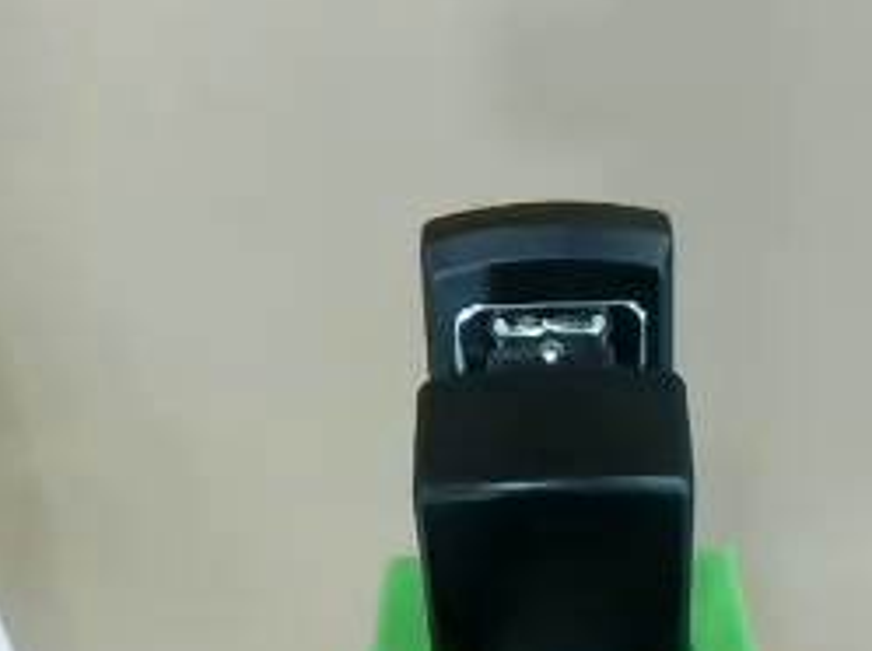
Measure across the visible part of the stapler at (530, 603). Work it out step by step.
Physical span ≈ 2.4 cm
Opposite edges: (428, 607), (691, 599)
Apparent span = √((691 - 428)² + (607 - 599)²) = 263 px
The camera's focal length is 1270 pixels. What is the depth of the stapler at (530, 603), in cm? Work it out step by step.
Distance = focal length × physical span / apparent span = 1270 × 2.4 / 263 = 11.6 cm
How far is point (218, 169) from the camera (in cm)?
30.2
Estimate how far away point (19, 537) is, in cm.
35.0
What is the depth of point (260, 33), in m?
0.287
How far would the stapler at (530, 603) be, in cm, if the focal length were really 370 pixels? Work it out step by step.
Distance = focal length × physical span / apparent span = 370 × 2.4 / 263 = 3.4 cm
